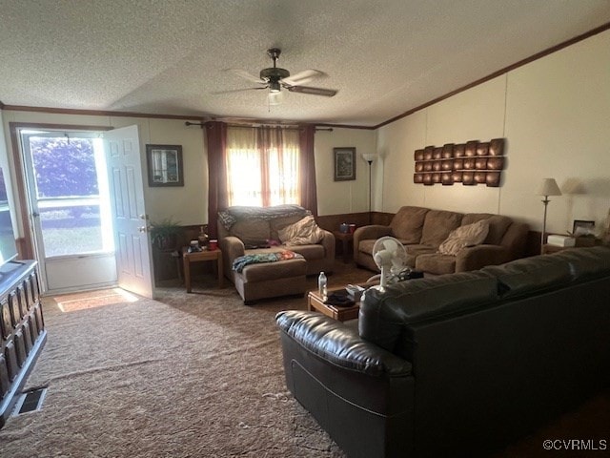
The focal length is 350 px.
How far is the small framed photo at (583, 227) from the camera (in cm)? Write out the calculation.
Edges: (572, 227), (595, 227)
True span ≈ 22.2 cm
Span in pixels = 595 − 572 = 23 px
Distance = focal length × true span ÷ span in pixels = 350 × 22.2 ÷ 23 = 337.8 cm
